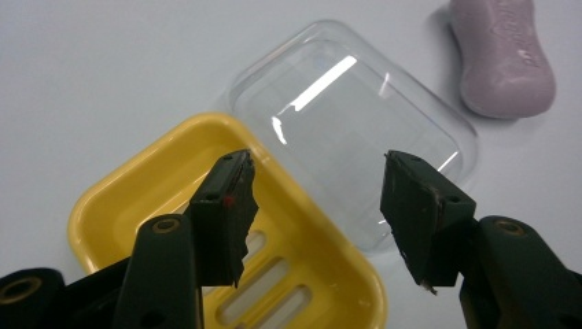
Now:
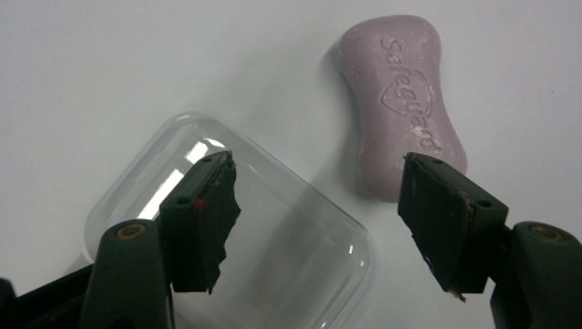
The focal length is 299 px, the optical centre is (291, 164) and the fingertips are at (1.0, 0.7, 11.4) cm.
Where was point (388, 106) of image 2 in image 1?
[496, 34]
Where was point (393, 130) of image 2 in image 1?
[501, 50]
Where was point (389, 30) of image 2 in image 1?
out of view
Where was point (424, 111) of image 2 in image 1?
[526, 41]
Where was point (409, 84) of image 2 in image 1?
[514, 21]
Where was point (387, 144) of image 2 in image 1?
[496, 58]
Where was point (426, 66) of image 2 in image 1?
[527, 12]
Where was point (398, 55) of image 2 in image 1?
[506, 2]
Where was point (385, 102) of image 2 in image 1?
[494, 31]
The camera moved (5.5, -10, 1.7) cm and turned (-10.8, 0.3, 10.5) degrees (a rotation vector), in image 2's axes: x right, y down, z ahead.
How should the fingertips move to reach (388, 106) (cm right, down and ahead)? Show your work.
Match in image 1: (496, 34)
Lens distortion: small
With the camera's turn undone = (496, 34) rotated by (10.8, -0.3, -10.5) degrees = (483, -81)
Shift in y = -81 - 106 = -187 px
Pixels from centre = -81 - 164 = -245 px
Depth = (focal length * move down - pixels from centre * move ahead) / shift = (299 * (-10) - (-245) * 1.7) / (-187) = (-2990 - (-416.5)) / (-187) = -2573.5 / (-187) = 13.8 cm
Right of the camera = (x - centre x) * depth / focal length = (388 - 291) * 13.8 / 299 = 4.5 cm
Down from the camera = (y - centre y) * depth / focal length = (106 - 164) * 13.8 / 299 = -2.7 cm
Offset = (right, down, depth) - fingertips = (4.5, -2.7, 13.8) - (1.0, 0.7, 11.4) = (3.5, -3.4, 2.4) cm
Between the fingers? no
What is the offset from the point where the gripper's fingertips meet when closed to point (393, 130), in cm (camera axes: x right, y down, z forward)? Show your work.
Match in image 1: (501, 50)
Lens distortion: small
With the camera's turn undone = (501, 50) rotated by (10.8, -0.3, -10.5) degrees = (490, -62)
Shift in y = -62 - 130 = -192 px
Pixels from centre = -62 - 164 = -226 px
Depth = (focal length * move down - pixels from centre * move ahead) / shift = (299 * (-10) - (-226) * 1.7) / (-192) = (-2990 - (-384.2)) / (-192) = -2605.8 / (-192) = 13.6 cm
Right of the camera = (x - centre x) * depth / focal length = (393 - 291) * 13.6 / 299 = 4.6 cm
Down from the camera = (y - centre y) * depth / focal length = (130 - 164) * 13.6 / 299 = -1.5 cm
Offset = (right, down, depth) - fingertips = (4.6, -1.5, 13.6) - (1.0, 0.7, 11.4) = (3.6, -2.2, 2.2) cm
Between the fingers? no
